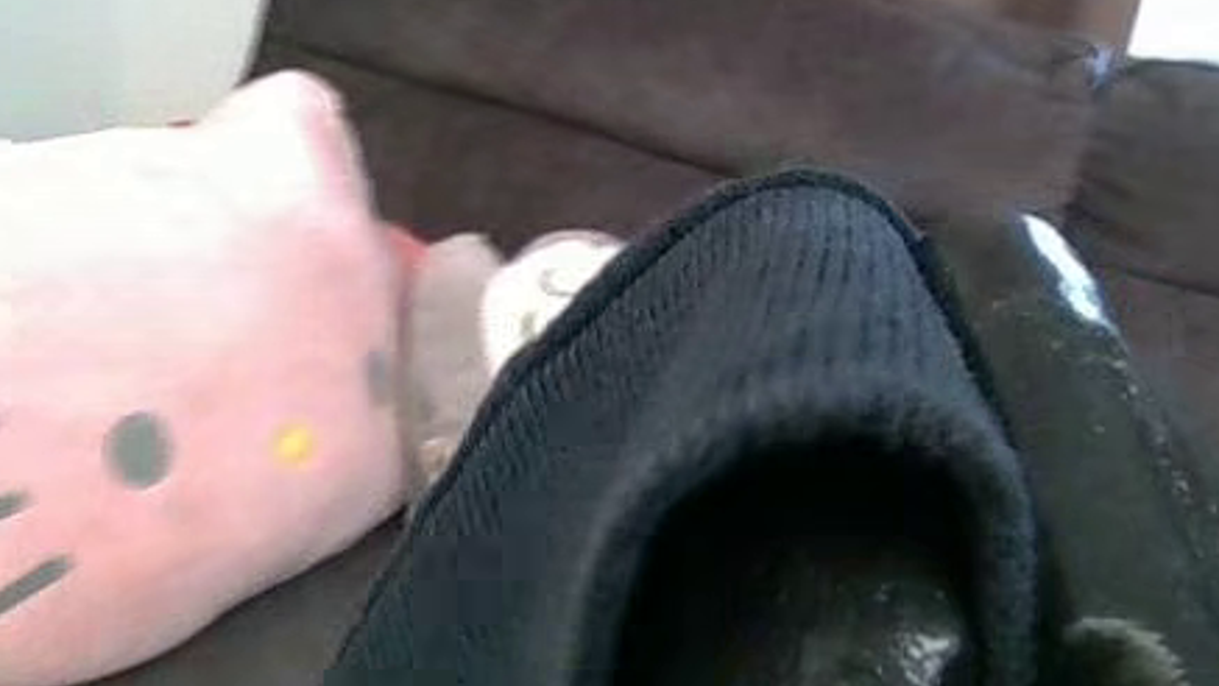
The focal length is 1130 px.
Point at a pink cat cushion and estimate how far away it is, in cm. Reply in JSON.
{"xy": [115, 341], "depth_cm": 63.3}
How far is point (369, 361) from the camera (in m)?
0.79
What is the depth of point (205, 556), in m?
0.65
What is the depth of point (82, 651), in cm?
61.1
